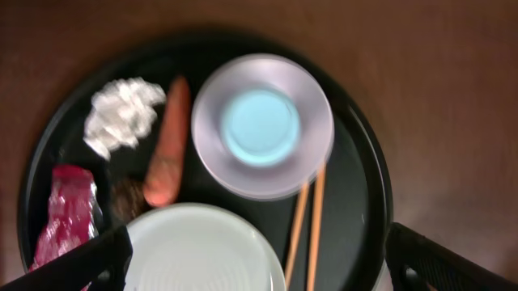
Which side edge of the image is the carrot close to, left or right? left
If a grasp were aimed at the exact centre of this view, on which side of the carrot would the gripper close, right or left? right
